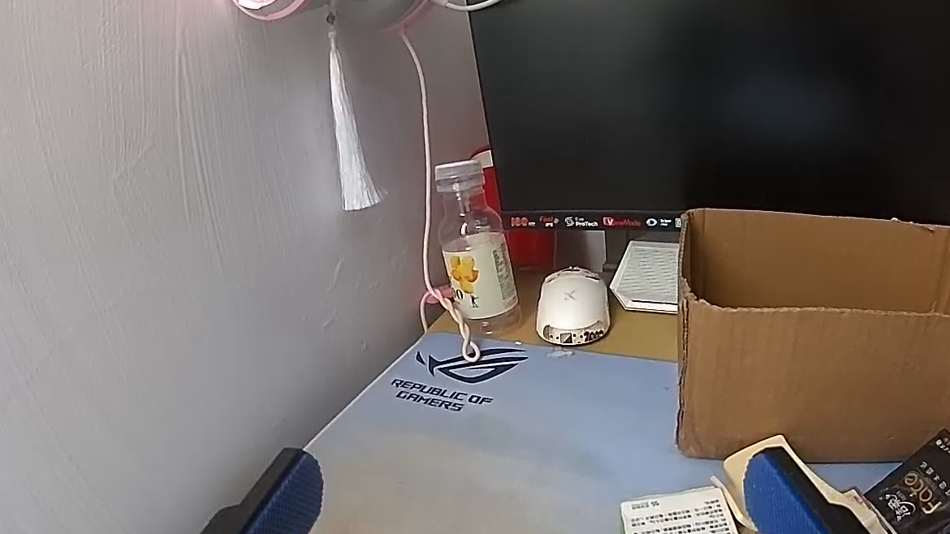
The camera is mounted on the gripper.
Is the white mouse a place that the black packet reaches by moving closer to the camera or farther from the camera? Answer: farther
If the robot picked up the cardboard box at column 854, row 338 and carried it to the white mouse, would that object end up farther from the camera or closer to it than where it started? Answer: farther
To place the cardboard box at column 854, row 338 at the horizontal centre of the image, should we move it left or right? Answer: left
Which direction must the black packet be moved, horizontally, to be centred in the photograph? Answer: left
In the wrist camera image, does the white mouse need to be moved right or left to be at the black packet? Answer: right
